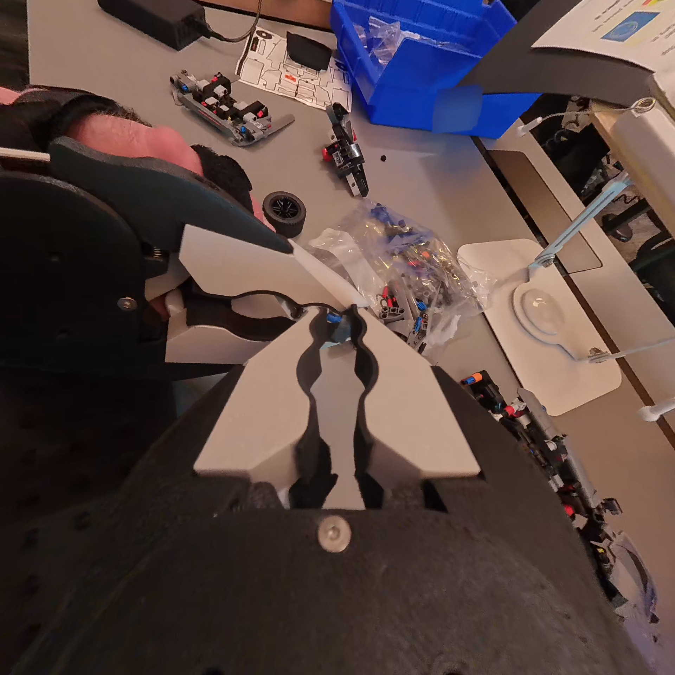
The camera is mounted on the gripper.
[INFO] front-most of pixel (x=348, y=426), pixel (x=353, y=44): Pixel (x=348, y=426).
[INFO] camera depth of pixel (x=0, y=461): 159 mm.
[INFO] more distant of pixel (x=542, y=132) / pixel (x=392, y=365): Pixel (x=542, y=132).
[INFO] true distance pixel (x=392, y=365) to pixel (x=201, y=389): 179 mm.
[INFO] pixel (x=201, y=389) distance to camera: 219 mm.
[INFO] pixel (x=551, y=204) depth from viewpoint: 479 mm.
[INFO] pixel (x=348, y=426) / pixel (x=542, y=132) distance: 2297 mm.
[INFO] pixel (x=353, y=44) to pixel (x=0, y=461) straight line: 569 mm.
